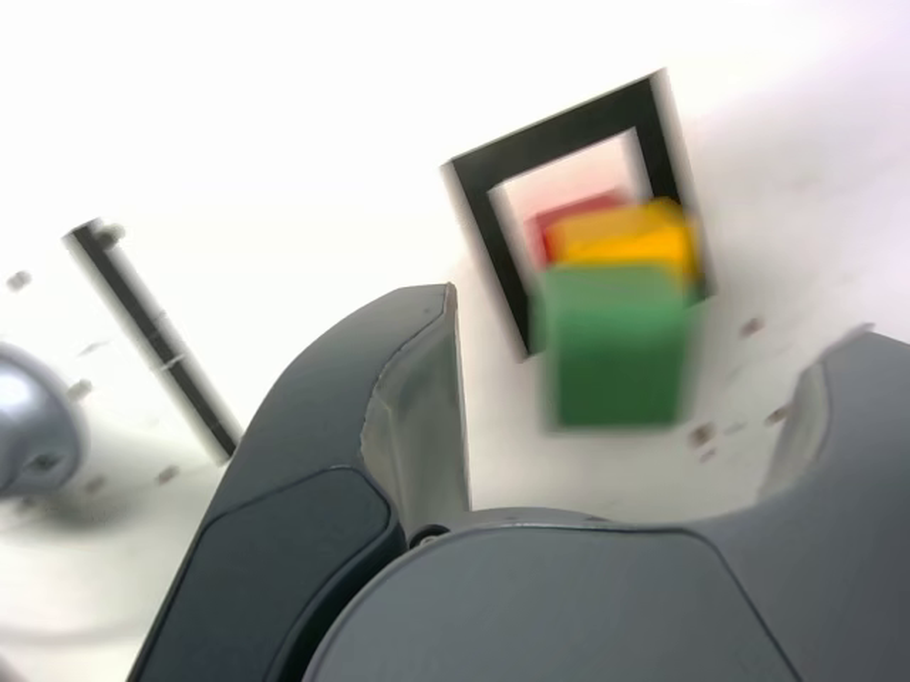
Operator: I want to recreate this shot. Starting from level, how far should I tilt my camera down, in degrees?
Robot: 65
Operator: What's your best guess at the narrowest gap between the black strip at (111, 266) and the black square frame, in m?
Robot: 0.168
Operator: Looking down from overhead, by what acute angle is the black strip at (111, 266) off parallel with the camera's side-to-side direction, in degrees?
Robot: 65
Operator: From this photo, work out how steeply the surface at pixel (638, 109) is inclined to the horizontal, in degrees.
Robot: 0
